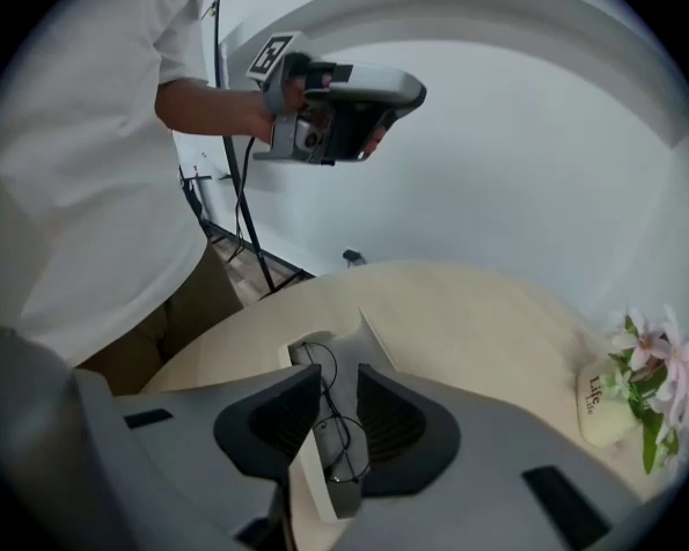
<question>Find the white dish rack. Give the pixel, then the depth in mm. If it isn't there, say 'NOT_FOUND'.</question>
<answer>NOT_FOUND</answer>
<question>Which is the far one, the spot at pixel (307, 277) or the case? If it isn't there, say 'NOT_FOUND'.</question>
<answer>spot at pixel (307, 277)</answer>
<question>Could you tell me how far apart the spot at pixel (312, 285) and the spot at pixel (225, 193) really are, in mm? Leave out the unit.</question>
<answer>1806</answer>
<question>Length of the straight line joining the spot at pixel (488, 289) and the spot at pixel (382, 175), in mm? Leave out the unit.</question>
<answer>555</answer>
